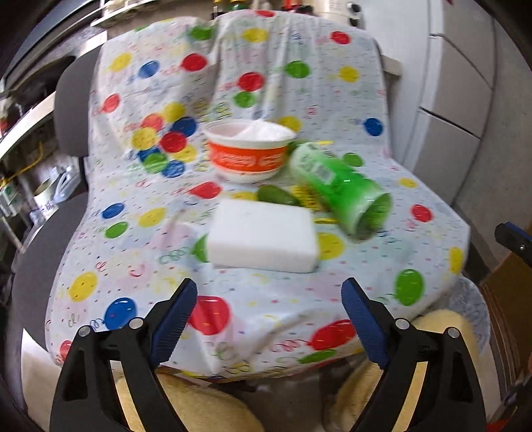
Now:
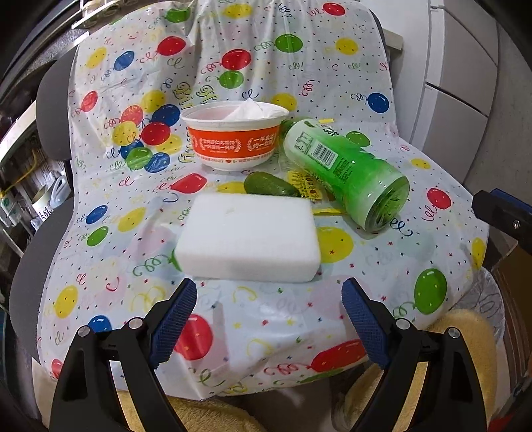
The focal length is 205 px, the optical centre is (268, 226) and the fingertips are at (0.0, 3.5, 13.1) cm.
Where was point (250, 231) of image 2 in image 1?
[265, 230]
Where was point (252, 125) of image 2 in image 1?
[264, 145]
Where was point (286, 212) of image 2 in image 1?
[291, 217]
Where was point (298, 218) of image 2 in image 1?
[301, 223]
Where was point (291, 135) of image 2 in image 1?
[296, 155]
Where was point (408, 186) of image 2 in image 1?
[392, 202]
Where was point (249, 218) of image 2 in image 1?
[264, 220]
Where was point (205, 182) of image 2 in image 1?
[221, 190]
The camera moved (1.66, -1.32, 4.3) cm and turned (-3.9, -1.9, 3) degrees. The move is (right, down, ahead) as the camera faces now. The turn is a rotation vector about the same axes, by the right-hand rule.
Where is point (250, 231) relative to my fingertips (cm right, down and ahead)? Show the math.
In image 1: (265, 230)
Lens distortion: small
With the camera's turn undone = (265, 230) rotated by (3.9, 1.9, -3) degrees = (272, 216)
Shift in x = 272 − 250 = 22 px
Pixels from centre = 272 − 268 = 4 px
Depth = (focal length × move right − pixels from centre × move ahead) ÷ shift = (205 × 1.66 − 4 × 4.3) ÷ 22 = (340.3 − 17.2) ÷ 22 = 323.1 ÷ 22 = 14.7 cm
Right of the camera = (x − centre x) × depth ÷ focal length = (250 − 268) × 14.7 ÷ 205 = -1.3 cm
Down from the camera = (y − centre y) × depth ÷ focal length = (231 − 226) × 14.7 ÷ 205 = 0.4 cm
From the fingertips = (right, down, depth) − fingertips = (-1.3, 0.4, 14.7) − (0.0, 3.5, 13.1) = (-1.3, -3.1, 1.6) cm
Would closing now pinch that exact spot? no
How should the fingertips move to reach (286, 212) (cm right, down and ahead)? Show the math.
In image 1: (291, 217)
Lens distortion: too large to triangulate
Estimated depth ≈ 16.2 cm
Right of the camera = (x − centre x) × depth ÷ focal length = (286 − 268) × 16.2 ÷ 205 = 1.4 cm
Down from the camera = (y − centre y) × depth ÷ focal length = (212 − 226) × 16.2 ÷ 205 = -1.1 cm
From the fingertips = (right, down, depth) − fingertips = (1.4, -1.1, 16.2) − (0.0, 3.5, 13.1) = (1.4, -4.6, 3.1) cm
Would closing now pinch that exact spot? no
